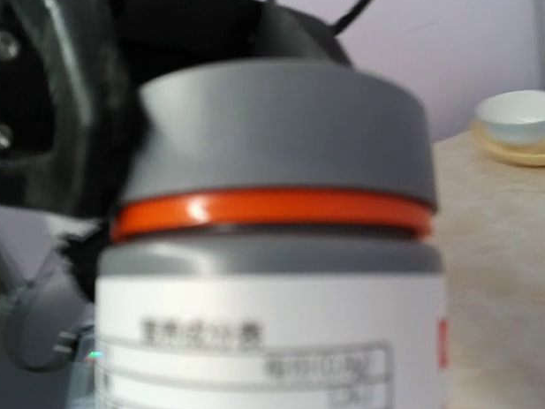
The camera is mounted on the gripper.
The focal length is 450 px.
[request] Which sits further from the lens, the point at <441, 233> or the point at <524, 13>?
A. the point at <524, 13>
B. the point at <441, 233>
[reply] A.
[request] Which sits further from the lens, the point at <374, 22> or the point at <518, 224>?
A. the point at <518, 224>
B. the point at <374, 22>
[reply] B.
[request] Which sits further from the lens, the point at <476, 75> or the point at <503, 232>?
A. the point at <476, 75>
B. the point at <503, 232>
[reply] A.
